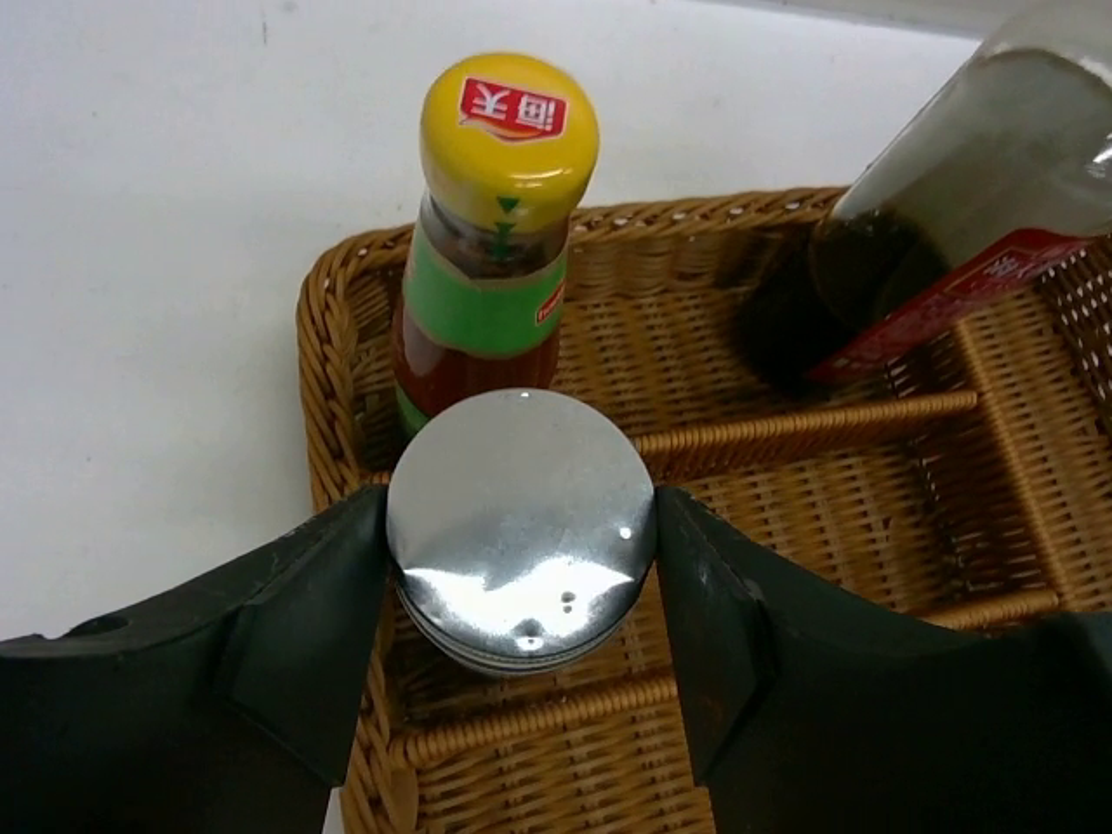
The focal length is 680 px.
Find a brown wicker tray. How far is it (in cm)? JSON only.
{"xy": [944, 490], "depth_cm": 30.7}
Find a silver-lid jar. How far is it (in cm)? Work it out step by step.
Position in the image: (523, 522)
Edges: (521, 390), (521, 671)
Apparent span = 671 - 390 = 281 px
Physical span ≈ 5.7 cm
Depth = focal length × physical span / apparent span = 680 × 5.7 / 281 = 13.8 cm
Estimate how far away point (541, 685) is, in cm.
26.8
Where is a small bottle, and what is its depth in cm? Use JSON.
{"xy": [508, 125], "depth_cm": 12.1}
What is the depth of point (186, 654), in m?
0.067
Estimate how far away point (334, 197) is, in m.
0.339
